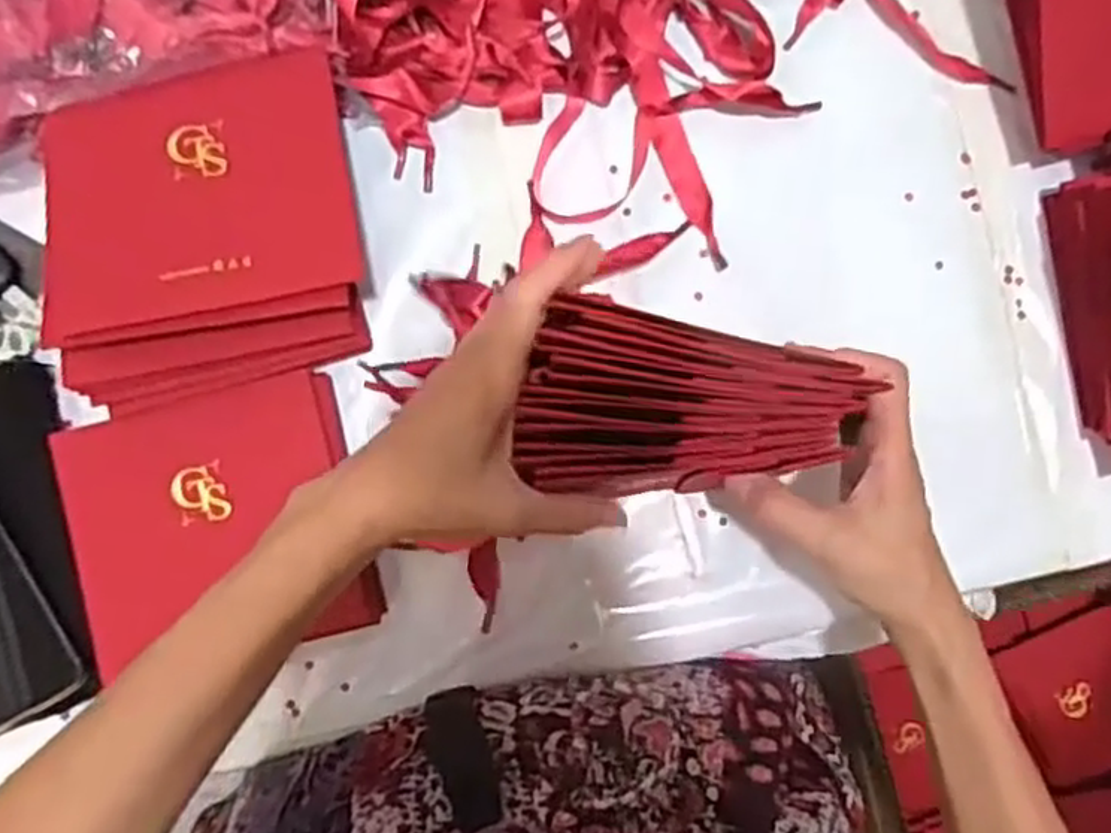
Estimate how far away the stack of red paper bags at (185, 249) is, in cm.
49.8
